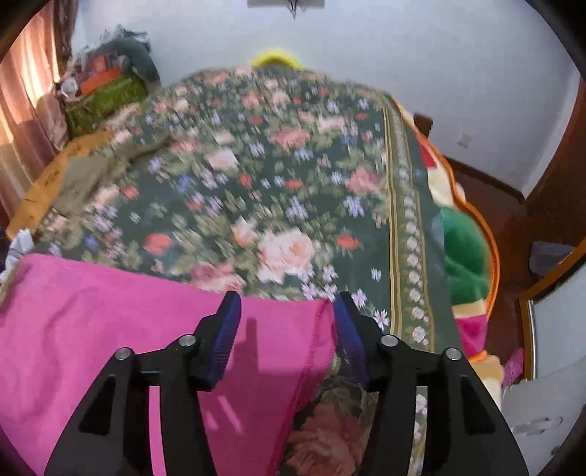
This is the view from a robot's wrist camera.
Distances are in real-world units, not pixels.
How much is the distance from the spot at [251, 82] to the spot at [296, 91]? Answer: ~5.9 inches
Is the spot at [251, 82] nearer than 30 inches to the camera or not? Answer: yes
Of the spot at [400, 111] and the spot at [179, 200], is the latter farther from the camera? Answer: no
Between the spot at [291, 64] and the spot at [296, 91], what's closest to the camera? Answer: The spot at [296, 91].
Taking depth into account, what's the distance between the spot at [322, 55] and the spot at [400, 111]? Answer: I'd say 35.9 inches.
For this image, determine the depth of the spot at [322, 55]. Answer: That's 36.1 inches.
